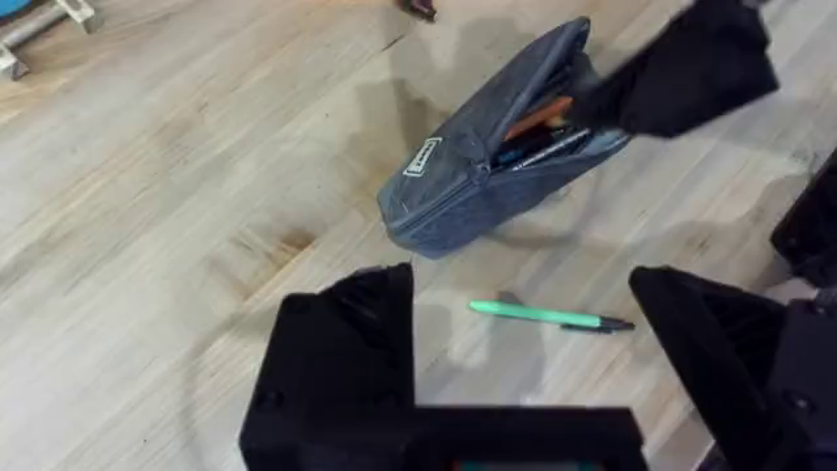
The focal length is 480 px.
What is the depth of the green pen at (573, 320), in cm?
42.2
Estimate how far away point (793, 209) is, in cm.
46.8
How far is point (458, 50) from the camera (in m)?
0.448
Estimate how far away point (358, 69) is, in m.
0.427
